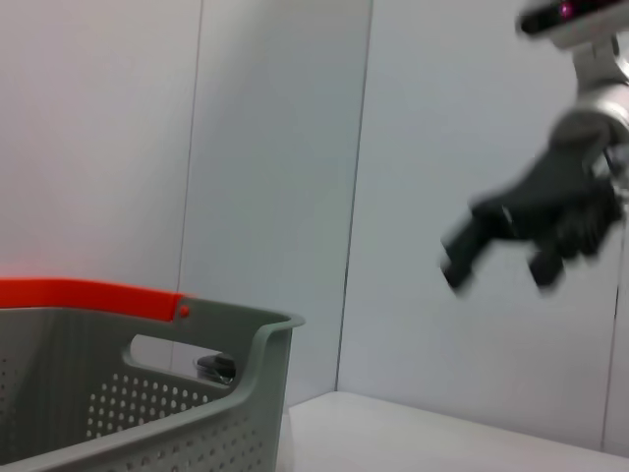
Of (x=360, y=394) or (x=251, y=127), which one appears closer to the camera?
(x=251, y=127)

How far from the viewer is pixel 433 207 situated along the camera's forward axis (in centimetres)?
92.9

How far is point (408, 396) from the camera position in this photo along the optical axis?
0.936 metres

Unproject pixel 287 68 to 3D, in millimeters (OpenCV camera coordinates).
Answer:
(-28, -227, 792)

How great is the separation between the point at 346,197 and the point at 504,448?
1.418 feet

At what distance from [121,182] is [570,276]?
617 millimetres

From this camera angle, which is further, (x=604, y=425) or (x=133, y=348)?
(x=604, y=425)

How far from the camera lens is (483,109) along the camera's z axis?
0.902 m

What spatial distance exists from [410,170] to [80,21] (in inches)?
22.12

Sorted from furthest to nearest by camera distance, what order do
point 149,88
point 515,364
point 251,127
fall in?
point 515,364, point 251,127, point 149,88

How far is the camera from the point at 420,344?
931 mm

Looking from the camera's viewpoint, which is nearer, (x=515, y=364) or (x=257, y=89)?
(x=257, y=89)

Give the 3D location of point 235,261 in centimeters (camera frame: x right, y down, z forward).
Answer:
(-8.9, 2.5, 73.2)

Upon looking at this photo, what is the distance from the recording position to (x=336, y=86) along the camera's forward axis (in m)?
0.907

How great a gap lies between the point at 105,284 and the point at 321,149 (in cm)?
45.7

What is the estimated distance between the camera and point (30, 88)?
0.490 m

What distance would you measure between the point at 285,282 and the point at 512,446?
367 millimetres

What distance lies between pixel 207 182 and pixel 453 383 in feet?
1.612

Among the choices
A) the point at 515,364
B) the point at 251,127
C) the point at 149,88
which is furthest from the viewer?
the point at 515,364

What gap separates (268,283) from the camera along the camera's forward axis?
0.797m

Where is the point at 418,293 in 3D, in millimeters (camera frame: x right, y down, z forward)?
(171, 83, 935)

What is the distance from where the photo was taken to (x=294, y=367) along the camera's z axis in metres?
0.871

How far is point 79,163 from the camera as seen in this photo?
1.752ft
